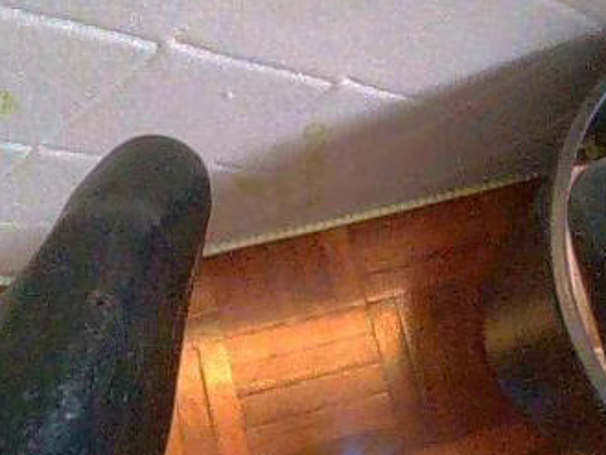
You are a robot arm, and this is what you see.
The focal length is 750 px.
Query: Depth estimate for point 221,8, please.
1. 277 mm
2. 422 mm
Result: 1
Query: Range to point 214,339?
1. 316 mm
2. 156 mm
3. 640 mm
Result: 3
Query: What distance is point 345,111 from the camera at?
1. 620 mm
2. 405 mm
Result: 2
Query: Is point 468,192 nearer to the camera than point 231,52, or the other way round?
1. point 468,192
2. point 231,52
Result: 2
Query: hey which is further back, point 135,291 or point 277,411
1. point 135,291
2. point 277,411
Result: 2
